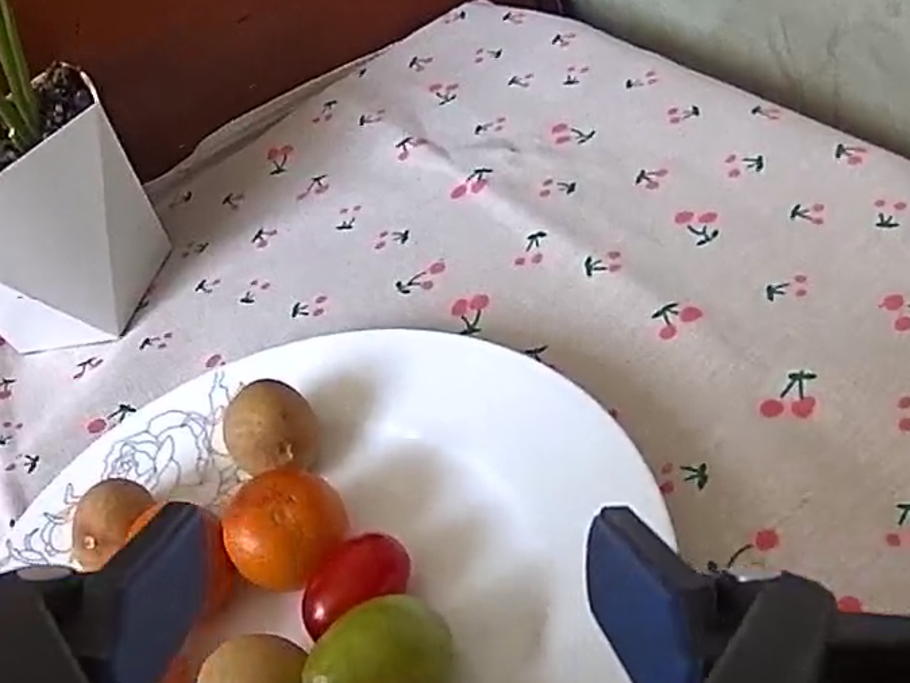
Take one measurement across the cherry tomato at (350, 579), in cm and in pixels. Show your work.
True span ≈ 2.9 cm
Edges: (300, 606), (406, 550)
Span in the image = √((406 − 300)² + (606 − 550)²) = 120 px
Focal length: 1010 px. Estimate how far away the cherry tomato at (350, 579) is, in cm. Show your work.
Distance from the camera = focal length × true span / span in the image = 1010 × 2.9 / 120 = 24.4 cm
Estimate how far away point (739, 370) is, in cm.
25.7
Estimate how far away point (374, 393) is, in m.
0.29
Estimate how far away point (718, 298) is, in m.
0.28
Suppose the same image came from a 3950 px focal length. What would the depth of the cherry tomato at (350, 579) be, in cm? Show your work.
Distance from the camera = focal length × true span / span in the image = 3950 × 2.9 / 120 = 95.5 cm
